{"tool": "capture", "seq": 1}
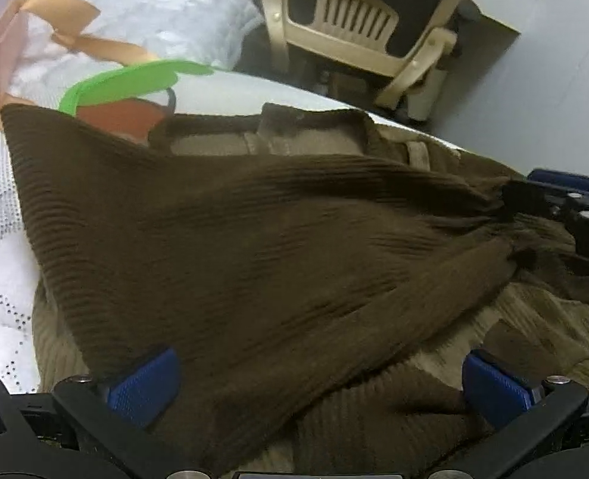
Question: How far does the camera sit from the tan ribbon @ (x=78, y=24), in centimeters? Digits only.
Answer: 36.1

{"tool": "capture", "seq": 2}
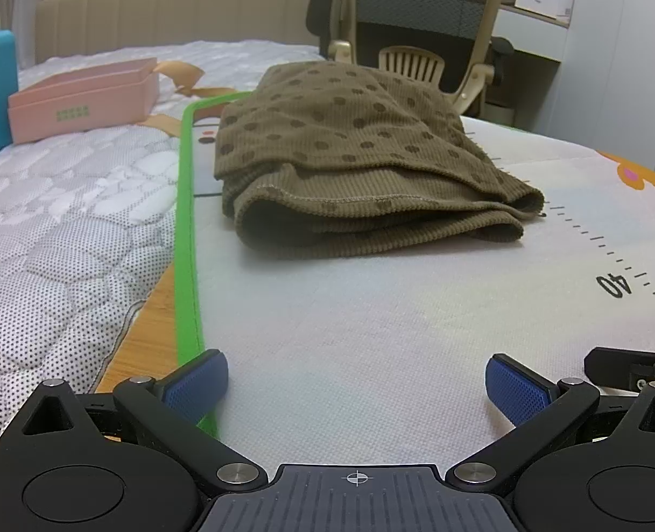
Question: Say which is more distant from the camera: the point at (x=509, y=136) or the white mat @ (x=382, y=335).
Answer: point at (x=509, y=136)

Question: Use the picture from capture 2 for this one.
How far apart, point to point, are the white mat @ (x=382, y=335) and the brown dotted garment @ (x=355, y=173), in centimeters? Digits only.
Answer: 10.8

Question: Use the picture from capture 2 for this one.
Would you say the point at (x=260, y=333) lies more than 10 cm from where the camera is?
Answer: yep

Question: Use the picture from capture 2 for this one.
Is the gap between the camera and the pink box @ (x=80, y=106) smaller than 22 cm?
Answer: nope

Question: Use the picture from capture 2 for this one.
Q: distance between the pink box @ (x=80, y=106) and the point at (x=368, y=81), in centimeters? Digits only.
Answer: 36.3

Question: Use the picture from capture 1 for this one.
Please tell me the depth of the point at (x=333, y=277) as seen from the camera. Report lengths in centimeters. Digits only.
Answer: 18.0

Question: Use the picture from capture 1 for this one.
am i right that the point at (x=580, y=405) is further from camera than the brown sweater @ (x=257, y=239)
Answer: nope

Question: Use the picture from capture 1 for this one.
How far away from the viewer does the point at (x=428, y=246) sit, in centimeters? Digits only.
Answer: 20.7

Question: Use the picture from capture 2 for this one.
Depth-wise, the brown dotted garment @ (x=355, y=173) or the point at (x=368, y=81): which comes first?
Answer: brown dotted garment @ (x=355, y=173)

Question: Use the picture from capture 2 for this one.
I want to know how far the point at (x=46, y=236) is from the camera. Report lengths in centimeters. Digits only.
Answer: 23.6

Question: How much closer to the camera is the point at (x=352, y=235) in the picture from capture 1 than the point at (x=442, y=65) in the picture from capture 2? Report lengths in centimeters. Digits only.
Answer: 86.1

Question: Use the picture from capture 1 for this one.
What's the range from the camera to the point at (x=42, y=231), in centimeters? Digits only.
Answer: 14.1

